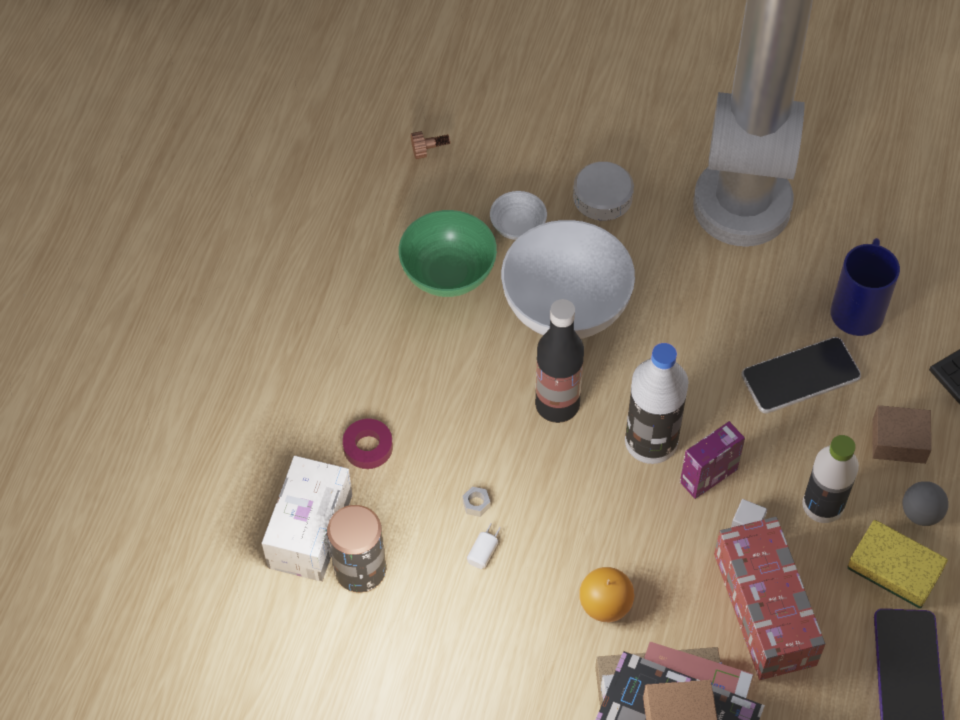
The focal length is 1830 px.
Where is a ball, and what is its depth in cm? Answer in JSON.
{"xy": [925, 503], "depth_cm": 229.6}
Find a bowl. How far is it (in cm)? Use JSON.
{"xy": [517, 213], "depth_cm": 259.5}
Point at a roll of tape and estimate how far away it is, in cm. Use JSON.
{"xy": [367, 431], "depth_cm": 240.1}
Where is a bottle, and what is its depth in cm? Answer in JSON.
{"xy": [559, 366], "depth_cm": 230.1}
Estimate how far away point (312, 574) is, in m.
2.29
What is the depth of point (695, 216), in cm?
259.4
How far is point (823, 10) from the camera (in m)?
2.79
